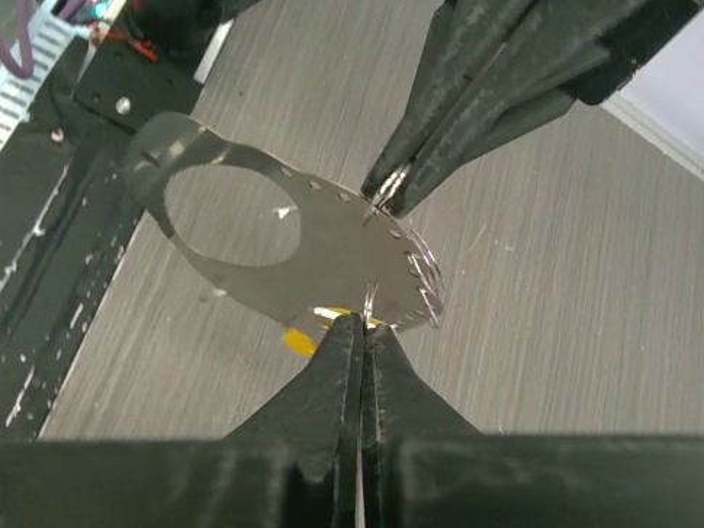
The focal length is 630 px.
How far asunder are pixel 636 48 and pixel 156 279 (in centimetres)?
37.9

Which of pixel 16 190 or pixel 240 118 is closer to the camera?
pixel 16 190

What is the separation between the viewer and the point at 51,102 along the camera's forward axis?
457 millimetres

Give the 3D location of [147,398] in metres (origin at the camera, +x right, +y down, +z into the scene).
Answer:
(-0.145, 0.095, 0.451)

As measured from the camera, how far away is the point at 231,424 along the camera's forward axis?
1.554 feet

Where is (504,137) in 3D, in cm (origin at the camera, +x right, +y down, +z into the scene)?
(4.8, -4.0, 19.7)

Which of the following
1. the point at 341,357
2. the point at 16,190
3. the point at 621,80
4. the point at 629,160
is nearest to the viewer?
the point at 341,357

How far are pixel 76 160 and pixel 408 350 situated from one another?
30.9 centimetres

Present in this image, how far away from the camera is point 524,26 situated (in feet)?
0.485

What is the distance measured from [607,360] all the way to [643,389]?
63 millimetres

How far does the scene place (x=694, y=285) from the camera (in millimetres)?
774

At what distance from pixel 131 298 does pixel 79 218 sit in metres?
0.068

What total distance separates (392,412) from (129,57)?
0.470m

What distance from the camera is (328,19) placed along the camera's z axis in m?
0.593

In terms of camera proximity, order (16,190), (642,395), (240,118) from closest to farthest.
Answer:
(16,190)
(240,118)
(642,395)

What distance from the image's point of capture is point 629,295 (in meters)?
0.712

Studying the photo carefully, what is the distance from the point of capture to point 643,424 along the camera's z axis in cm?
68.0

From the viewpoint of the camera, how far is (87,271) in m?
0.450

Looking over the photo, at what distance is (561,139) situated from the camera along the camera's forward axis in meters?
0.710

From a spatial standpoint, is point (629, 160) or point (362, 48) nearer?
point (362, 48)

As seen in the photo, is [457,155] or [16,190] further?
[16,190]

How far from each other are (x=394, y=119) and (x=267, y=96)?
0.128 meters

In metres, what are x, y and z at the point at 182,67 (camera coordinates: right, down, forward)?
(-0.136, -0.158, 0.506)
